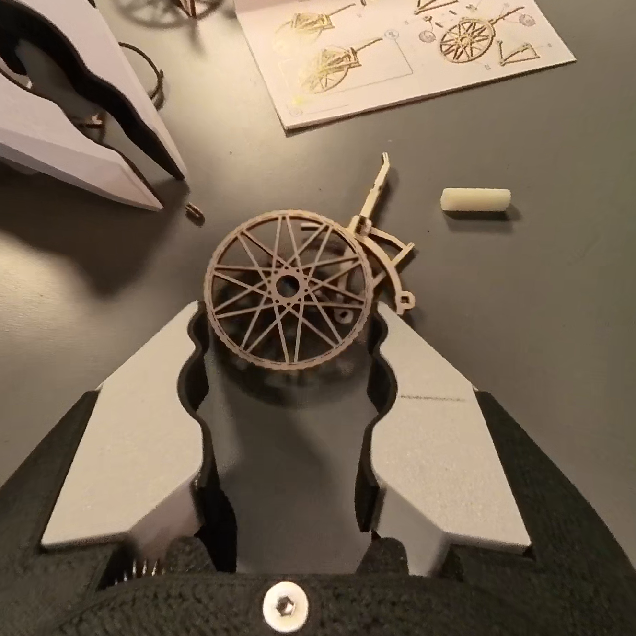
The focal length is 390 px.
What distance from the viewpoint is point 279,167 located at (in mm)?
187

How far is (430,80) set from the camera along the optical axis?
0.214 meters

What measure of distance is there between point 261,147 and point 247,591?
186mm

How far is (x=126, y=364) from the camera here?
9.7 centimetres

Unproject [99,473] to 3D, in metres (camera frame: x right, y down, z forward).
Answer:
(-0.041, 0.029, 0.068)

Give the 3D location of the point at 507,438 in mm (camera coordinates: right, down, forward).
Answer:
(38, 25, 81)

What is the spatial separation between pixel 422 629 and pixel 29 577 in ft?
0.183

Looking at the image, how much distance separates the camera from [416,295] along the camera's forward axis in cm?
16.8

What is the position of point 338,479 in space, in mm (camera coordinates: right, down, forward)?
(7, 59, 138)

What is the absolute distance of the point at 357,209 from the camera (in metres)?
0.182

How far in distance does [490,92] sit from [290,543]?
0.768 feet

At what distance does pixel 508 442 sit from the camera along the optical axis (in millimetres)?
80

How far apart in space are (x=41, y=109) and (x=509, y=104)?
8.38 inches

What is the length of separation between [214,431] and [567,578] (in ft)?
0.369

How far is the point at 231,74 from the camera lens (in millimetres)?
207

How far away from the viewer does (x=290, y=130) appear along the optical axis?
7.73 inches

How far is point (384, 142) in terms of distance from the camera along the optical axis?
0.650ft
